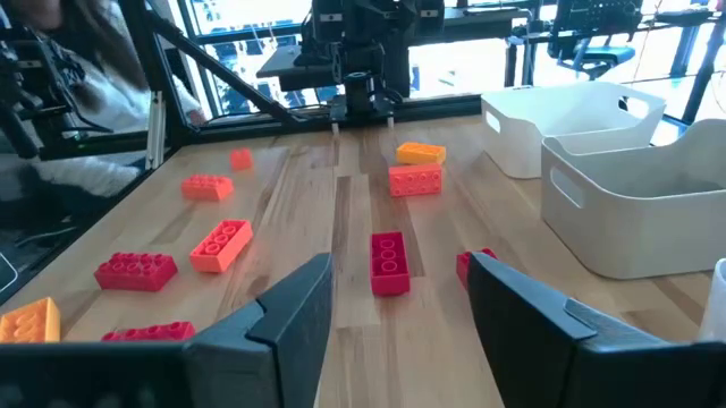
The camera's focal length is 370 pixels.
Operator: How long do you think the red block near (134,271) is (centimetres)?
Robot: 7.2 cm
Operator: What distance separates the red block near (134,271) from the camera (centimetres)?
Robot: 34.2 cm
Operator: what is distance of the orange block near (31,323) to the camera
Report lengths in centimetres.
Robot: 28.7 cm
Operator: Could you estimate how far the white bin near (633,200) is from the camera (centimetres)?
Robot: 25.6 cm
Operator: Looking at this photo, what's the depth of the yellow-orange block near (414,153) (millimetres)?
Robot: 501 mm
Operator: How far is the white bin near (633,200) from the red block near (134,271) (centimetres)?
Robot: 42.1 cm
